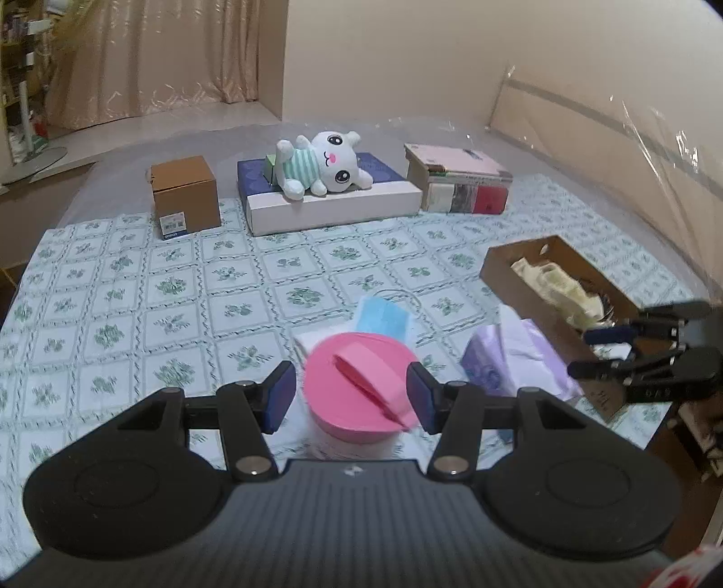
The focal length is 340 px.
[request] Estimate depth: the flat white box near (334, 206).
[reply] about 0.620 m
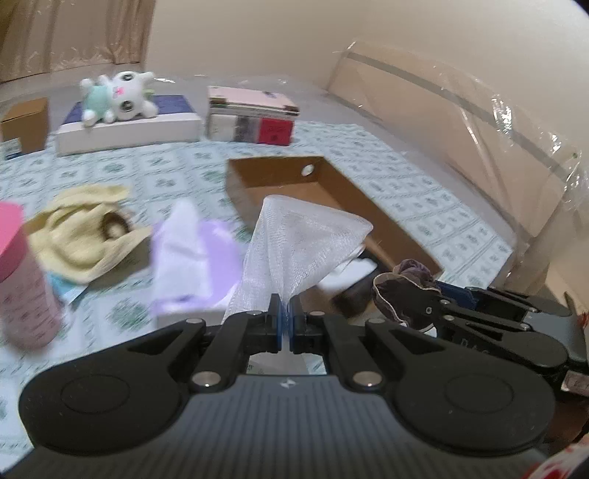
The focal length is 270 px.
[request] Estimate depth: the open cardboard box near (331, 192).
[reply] about 0.549 m
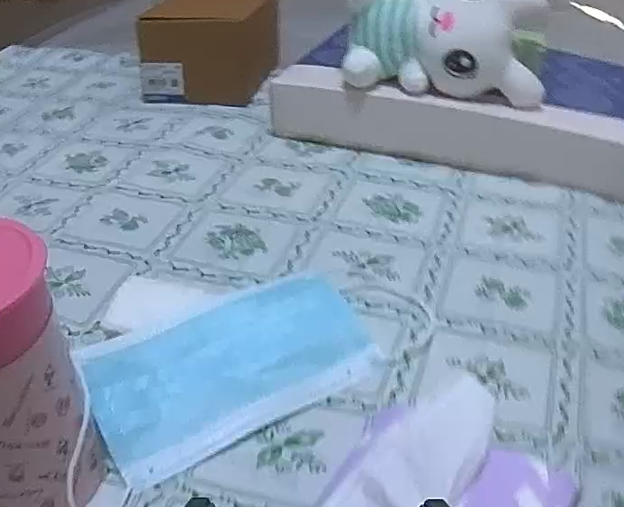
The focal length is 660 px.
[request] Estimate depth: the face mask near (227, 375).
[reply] about 0.379 m
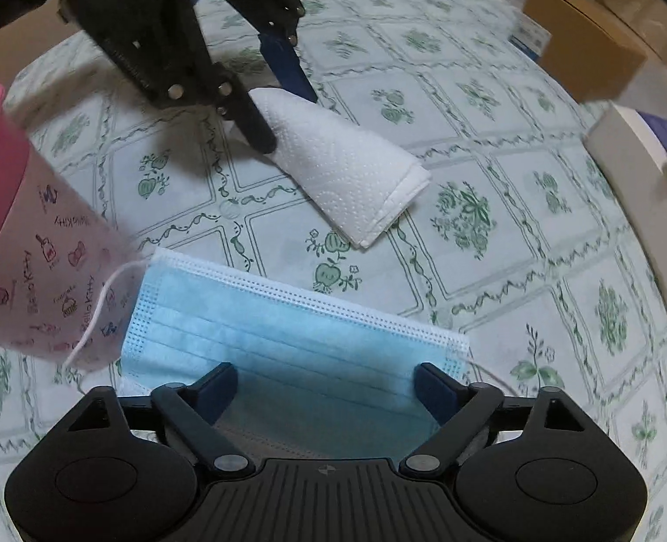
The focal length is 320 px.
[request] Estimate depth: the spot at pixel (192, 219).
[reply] about 0.164 m
